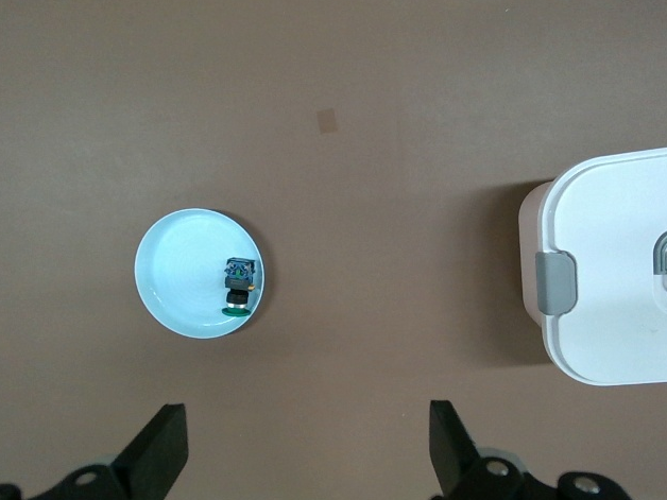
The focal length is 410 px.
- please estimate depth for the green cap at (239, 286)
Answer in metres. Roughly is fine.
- The depth is 0.56 m.
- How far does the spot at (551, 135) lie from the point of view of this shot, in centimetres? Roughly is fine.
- 53 cm or so.
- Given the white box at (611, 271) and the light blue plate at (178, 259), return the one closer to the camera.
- The white box is closer to the camera.
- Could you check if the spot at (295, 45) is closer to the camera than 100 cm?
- yes
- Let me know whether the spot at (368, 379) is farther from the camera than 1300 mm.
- no
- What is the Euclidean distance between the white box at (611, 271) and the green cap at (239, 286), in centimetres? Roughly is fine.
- Best guess: 43 cm.
